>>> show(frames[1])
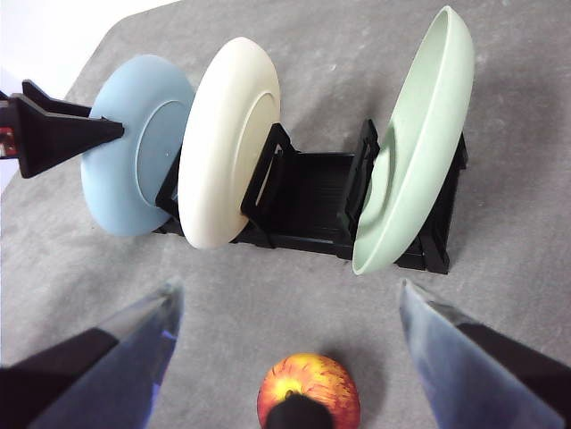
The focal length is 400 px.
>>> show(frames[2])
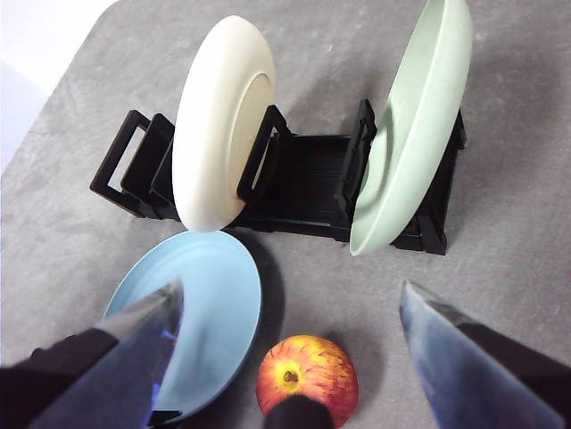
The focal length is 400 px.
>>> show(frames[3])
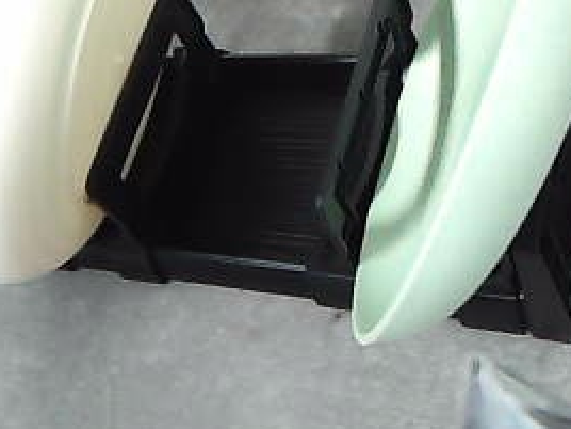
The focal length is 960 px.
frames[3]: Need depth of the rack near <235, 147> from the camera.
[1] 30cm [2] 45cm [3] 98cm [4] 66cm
2
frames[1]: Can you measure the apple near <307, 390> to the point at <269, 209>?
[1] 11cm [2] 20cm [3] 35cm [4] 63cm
2
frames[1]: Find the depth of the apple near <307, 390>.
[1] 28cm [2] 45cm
1
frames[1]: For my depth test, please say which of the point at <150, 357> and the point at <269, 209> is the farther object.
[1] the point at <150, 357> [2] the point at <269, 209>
2
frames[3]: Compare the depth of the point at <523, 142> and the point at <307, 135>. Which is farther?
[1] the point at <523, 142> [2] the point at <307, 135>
2
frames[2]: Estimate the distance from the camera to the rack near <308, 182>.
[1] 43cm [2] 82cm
1
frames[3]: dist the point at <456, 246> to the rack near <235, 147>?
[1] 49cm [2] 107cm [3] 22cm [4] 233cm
3
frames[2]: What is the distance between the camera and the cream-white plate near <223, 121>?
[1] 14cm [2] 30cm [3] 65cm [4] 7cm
2
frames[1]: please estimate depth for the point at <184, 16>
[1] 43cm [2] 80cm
2
